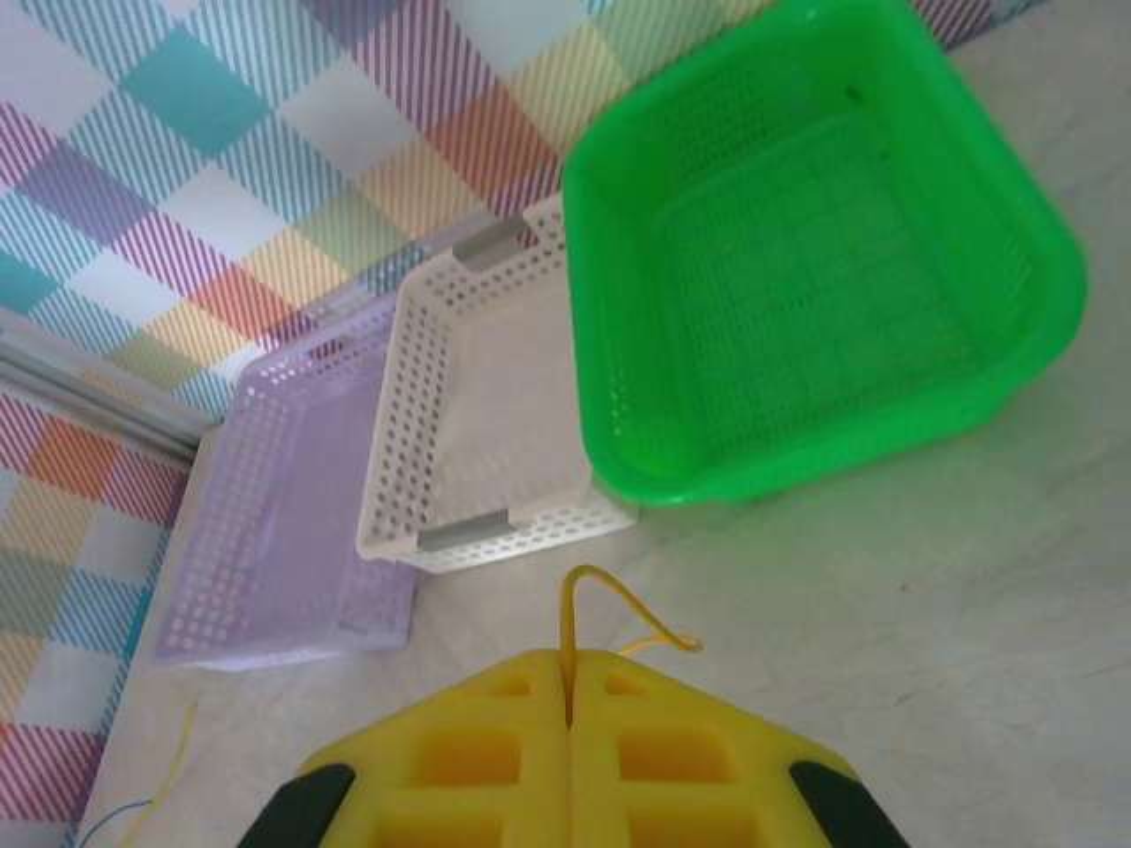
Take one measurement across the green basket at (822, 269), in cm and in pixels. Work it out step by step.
Physical size ≈ 26.6 cm
Edge pixels: (579, 392), (1000, 139)
Size in pixels = √((1000 - 579)² + (392 - 139)²) = 491 px
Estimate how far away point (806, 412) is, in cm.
45.4
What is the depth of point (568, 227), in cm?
53.4
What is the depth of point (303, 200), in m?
0.665
